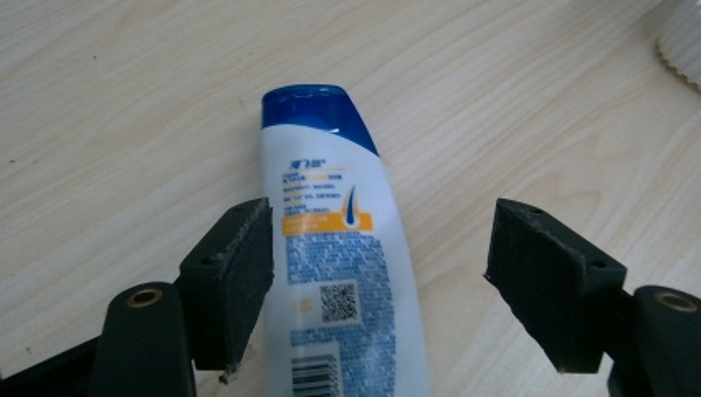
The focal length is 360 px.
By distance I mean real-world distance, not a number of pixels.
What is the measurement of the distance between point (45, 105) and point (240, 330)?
0.196 meters

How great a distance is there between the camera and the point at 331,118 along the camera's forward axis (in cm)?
15.6

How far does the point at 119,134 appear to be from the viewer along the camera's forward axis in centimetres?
18.5

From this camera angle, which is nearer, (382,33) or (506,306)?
(506,306)

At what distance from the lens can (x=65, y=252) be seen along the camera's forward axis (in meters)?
0.162

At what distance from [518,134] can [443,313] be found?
109 mm

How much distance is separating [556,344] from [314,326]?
7.4 cm

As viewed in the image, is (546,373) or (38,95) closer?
(546,373)

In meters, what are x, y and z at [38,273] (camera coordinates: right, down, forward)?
(-0.138, 0.033, 0.158)

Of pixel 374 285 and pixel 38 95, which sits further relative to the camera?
pixel 38 95

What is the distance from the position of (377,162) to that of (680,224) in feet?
0.543

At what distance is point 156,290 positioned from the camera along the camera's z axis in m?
0.068

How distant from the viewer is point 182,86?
0.199 m

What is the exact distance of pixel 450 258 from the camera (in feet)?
0.563

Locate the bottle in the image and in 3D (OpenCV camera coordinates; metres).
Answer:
(331, 205), at (-0.007, 0.003, 0.139)

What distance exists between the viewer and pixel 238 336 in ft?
0.244

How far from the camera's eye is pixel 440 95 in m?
0.207

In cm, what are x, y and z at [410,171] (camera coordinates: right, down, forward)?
(3.1, -1.4, 18.7)
